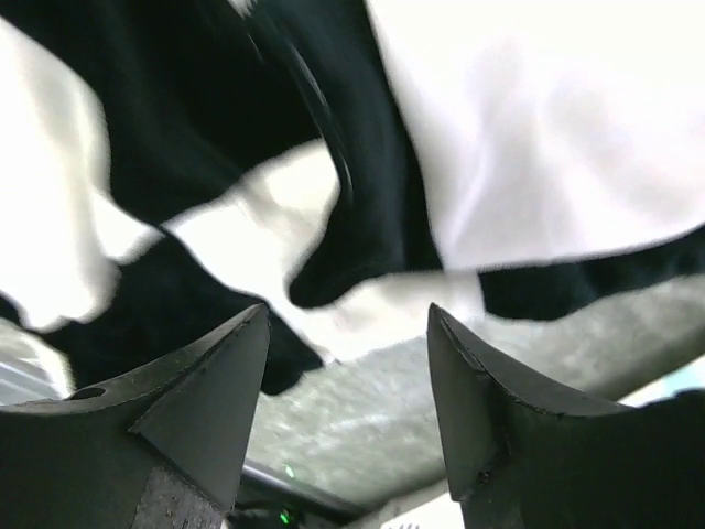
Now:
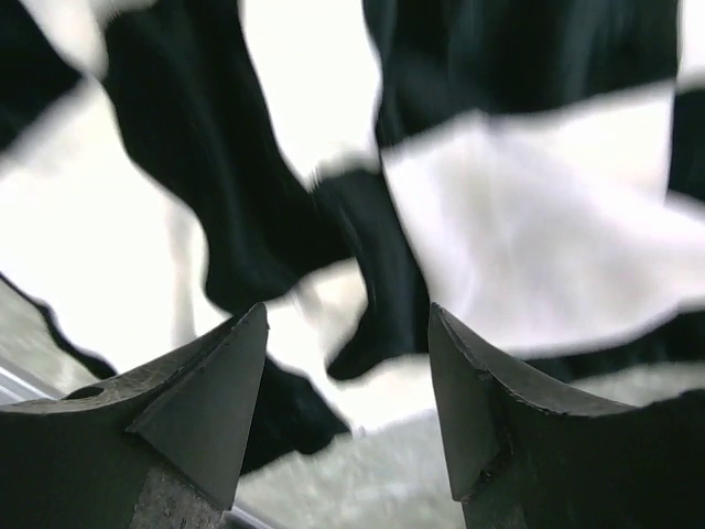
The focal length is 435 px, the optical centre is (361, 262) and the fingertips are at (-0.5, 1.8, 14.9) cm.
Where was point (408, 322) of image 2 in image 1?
[395, 225]
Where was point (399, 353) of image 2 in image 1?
[383, 271]
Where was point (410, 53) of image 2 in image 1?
out of view
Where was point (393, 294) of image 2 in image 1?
[377, 186]
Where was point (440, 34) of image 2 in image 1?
out of view
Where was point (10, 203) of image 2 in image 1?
out of view
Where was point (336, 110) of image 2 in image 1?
out of view
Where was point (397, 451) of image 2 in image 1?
[378, 380]
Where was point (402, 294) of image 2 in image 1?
[389, 188]
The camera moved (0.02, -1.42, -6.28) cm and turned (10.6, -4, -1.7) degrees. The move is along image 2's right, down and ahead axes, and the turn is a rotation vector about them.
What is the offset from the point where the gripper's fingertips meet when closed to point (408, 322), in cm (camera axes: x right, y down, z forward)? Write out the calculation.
Same point in image 1: (395, 225)
Lens distortion: small
Corrected for the turn = (395, 225) rotated by (-10.6, 4, 1.7) degrees = (426, 307)
Shift in x = 426 - 408 = 18 px
Pixels from centre = 426 - 361 = 65 px
Depth = (focal length × move right - pixels from centre × move ahead) / shift = (435 × 0.02 - 65 × (-6.28)) / 18 = (8.7 - (-408.2)) / 18 = 416.9 / 18 = 23.2 cm
Right of the camera = (x - centre x) × depth / focal length = (408 - 361) × 23.2 / 435 = 2.5 cm
Down from the camera = (y - centre y) × depth / focal length = (322 - 262) × 23.2 / 435 = 3.2 cm
From the fingertips = (right, down, depth) - fingertips = (2.5, 3.2, 23.2) - (-0.5, 1.8, 14.9) = (3.0, 1.4, 8.3) cm
Is that point where the fingertips would close? no
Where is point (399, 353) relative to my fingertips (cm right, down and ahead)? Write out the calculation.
Same point in image 1: (383, 271)
Lens distortion: small
Corrected for the turn = (383, 271) rotated by (-10.6, 4, 1.7) degrees = (413, 354)
Shift in x = 413 - 399 = 14 px
Pixels from centre = 413 - 361 = 52 px
Depth = (focal length × move right - pixels from centre × move ahead) / shift = (435 × 0.02 - 52 × (-6.28)) / 14 = (8.7 - (-326.56)) / 14 = 335.26 / 14 = 23.9 cm
Right of the camera = (x - centre x) × depth / focal length = (399 - 361) × 23.9 / 435 = 2.1 cm
Down from the camera = (y - centre y) × depth / focal length = (353 - 262) × 23.9 / 435 = 5.0 cm
From the fingertips = (right, down, depth) - fingertips = (2.1, 5.0, 23.9) - (-0.5, 1.8, 14.9) = (2.6, 3.2, 9.0) cm
Is that point where the fingertips would close? no
